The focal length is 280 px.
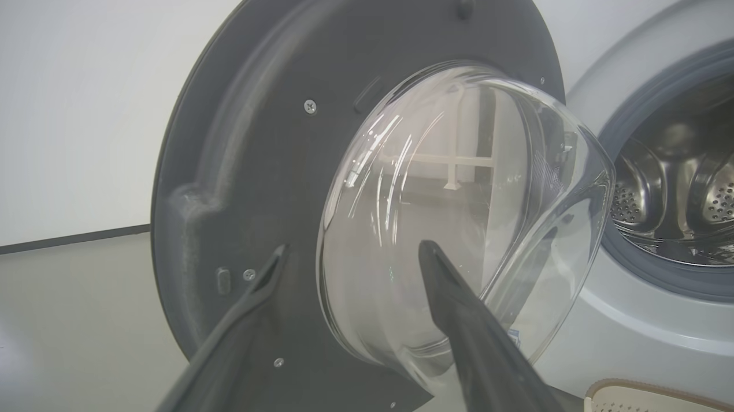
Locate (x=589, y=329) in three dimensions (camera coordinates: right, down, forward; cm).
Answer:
(36.6, 20.4, 47.1)

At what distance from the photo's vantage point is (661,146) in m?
0.341

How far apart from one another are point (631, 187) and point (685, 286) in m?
0.162

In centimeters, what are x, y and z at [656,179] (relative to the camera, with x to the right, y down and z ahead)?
(37.3, -3.4, 36.0)

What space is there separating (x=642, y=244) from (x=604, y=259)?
0.173ft

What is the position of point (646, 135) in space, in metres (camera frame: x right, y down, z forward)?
(0.344, -0.087, 0.343)

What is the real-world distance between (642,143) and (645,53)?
0.351 feet

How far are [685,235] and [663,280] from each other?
2.84 inches

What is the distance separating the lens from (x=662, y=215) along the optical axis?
0.373m

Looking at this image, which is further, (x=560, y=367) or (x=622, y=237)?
(x=560, y=367)

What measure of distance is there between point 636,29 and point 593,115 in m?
0.102

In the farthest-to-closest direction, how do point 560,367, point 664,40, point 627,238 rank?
point 560,367
point 627,238
point 664,40

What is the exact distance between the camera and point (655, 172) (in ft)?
1.170

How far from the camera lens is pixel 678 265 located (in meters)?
0.382

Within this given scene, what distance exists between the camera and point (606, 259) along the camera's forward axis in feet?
1.398

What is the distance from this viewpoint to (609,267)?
0.429 metres

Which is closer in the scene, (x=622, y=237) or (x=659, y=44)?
(x=659, y=44)

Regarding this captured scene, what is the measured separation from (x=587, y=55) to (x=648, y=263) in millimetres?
301

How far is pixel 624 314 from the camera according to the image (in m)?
0.438

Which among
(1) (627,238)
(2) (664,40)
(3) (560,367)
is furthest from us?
(3) (560,367)

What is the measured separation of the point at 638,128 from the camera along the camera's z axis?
0.344 meters

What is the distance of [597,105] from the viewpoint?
0.355 metres
